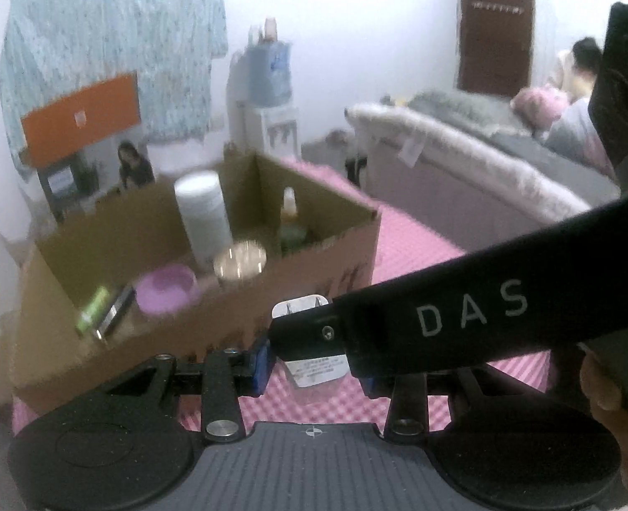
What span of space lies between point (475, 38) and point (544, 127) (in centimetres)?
203.0

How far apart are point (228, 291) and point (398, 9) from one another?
255.2 cm

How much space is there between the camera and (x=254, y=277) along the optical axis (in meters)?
0.189

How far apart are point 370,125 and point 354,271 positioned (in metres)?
0.581

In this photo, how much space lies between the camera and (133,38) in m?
1.127

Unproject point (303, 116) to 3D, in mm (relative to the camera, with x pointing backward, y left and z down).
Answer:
(-1969, 71, -942)

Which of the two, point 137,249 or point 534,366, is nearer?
point 534,366

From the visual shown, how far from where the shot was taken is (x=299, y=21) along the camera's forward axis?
5.174 ft

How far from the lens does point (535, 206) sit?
431 millimetres

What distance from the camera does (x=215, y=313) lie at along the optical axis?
0.599 feet

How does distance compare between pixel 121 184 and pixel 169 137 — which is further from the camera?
pixel 169 137

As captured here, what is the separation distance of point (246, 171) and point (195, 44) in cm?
151.3

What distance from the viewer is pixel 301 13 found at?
5.094 ft

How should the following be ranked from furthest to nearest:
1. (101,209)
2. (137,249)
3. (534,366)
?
(137,249) → (101,209) → (534,366)

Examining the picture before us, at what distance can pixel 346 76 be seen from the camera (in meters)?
1.930

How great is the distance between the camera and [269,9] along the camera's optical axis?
145.8 cm

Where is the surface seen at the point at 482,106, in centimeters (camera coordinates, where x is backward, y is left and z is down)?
(-72.6, -48.3, -43.1)

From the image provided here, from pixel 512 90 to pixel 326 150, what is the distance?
1.664 meters

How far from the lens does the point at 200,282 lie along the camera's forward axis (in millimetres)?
339

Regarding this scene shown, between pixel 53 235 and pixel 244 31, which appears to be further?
pixel 244 31

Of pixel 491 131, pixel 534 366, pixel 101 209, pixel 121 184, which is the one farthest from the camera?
pixel 121 184

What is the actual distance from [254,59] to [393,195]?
1.242m

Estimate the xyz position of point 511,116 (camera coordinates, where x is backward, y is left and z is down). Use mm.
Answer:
(-771, -622, -445)
